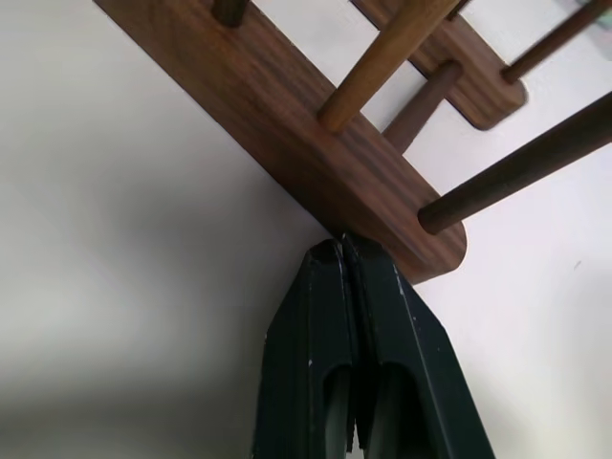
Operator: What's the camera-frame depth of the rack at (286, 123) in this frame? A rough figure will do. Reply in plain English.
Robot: Looks like 0.09 meters.
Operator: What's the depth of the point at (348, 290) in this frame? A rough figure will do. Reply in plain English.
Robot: Looks like 0.08 meters.
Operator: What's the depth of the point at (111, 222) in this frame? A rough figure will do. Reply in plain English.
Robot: Looks like 0.09 meters.
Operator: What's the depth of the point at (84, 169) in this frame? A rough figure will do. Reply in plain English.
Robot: Looks like 0.09 meters.
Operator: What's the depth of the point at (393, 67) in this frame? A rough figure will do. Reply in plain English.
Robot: Looks like 0.08 meters.
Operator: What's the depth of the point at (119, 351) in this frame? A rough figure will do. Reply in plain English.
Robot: Looks like 0.08 meters.
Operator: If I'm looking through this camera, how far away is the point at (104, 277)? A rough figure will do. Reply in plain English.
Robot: Approximately 0.08 meters.
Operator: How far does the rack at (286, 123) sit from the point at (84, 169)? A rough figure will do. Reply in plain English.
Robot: Roughly 0.05 meters.
